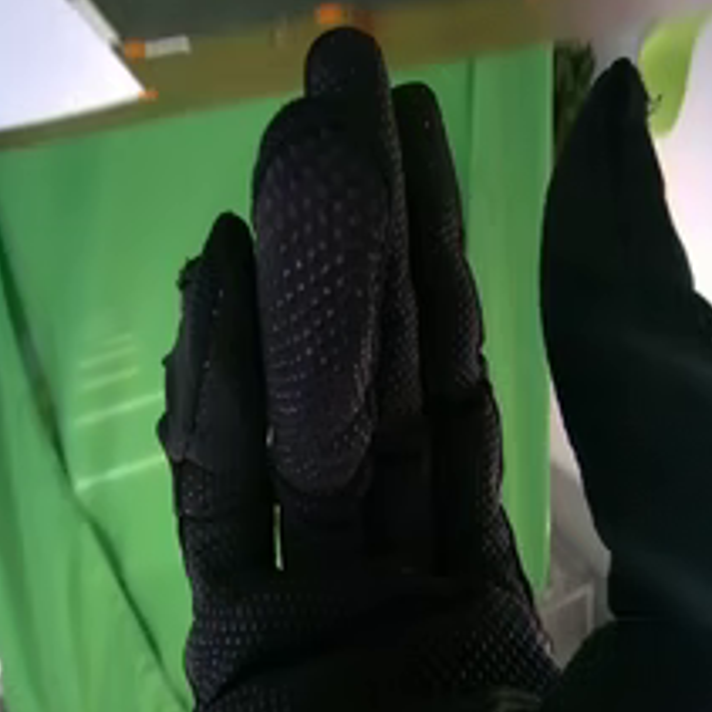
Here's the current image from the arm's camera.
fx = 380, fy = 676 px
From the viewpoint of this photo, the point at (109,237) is 41.6in away.
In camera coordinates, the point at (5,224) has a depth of 40.0in.
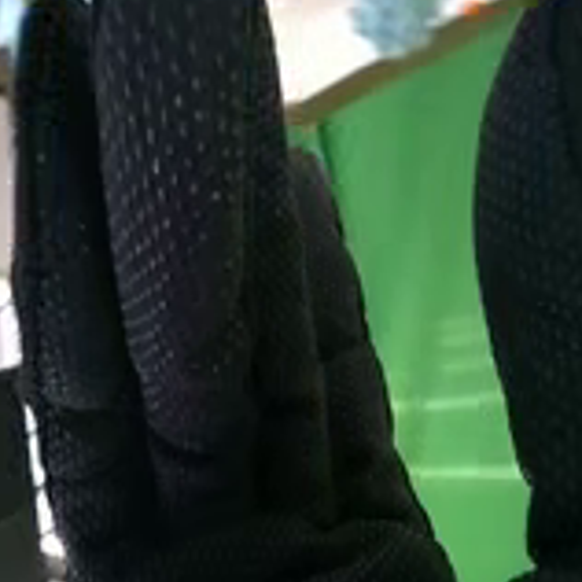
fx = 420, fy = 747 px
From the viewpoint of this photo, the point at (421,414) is 48.5in away.
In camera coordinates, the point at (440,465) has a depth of 48.2in.
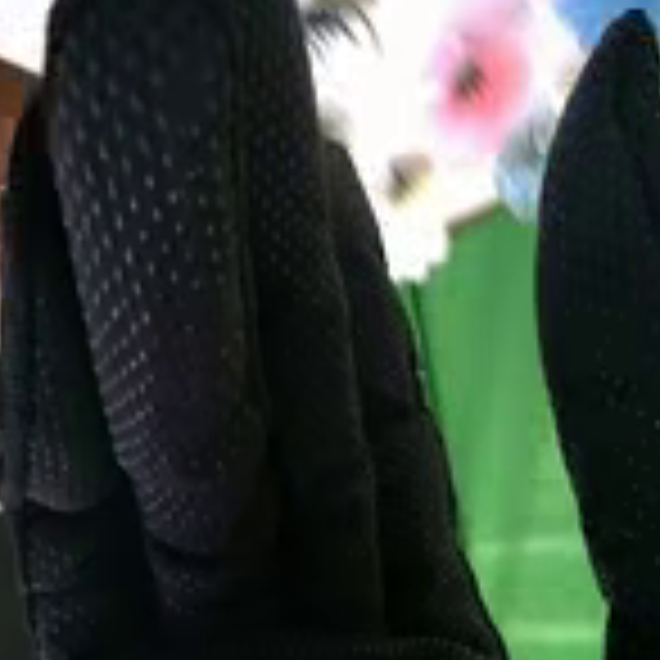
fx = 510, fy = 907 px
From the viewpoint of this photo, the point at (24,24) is 6.6in away.
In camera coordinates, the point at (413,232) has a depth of 13.9in.
